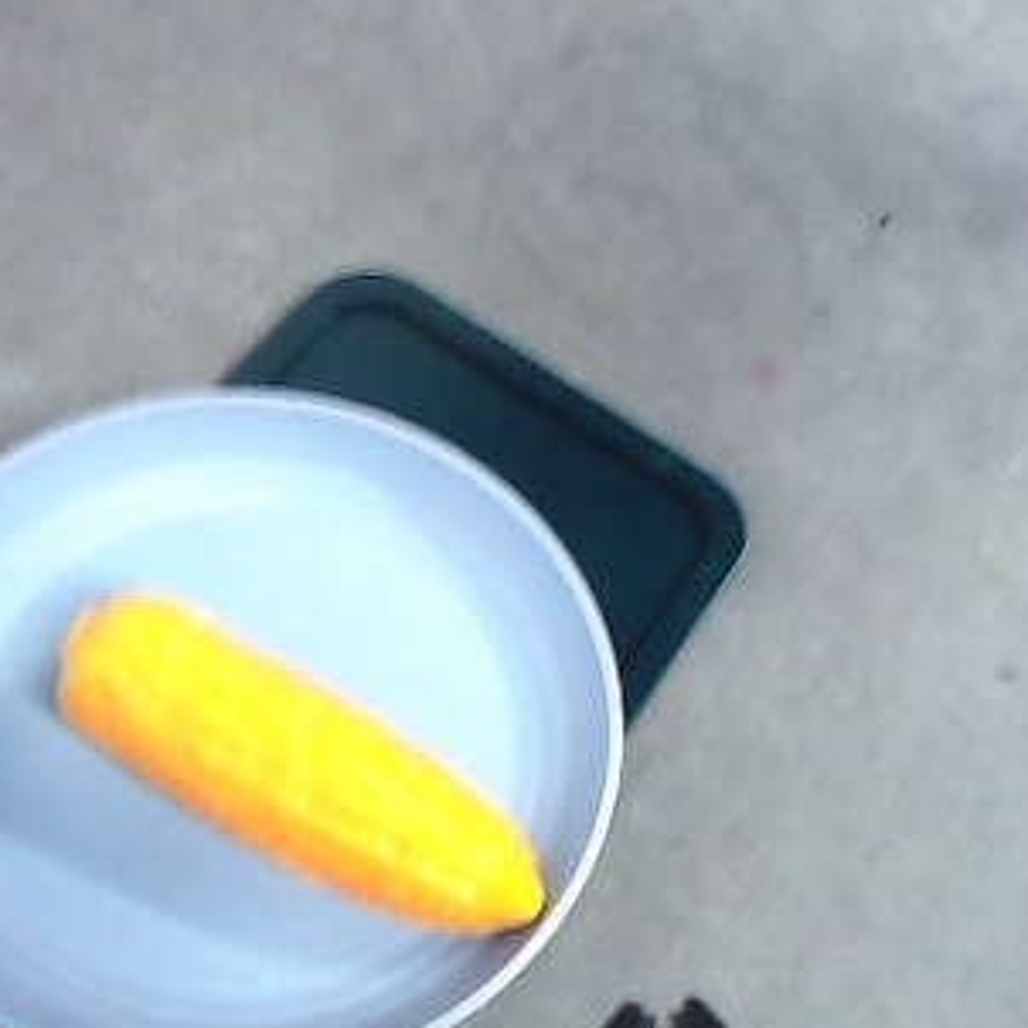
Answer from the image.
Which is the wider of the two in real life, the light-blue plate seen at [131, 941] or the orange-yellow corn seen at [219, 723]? light-blue plate
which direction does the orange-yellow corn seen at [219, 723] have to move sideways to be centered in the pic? right
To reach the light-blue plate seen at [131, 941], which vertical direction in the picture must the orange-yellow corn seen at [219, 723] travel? down
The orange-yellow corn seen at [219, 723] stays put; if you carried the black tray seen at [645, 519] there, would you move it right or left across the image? left
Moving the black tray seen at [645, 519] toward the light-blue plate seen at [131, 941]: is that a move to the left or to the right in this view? left
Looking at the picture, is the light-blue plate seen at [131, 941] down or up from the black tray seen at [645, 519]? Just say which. down
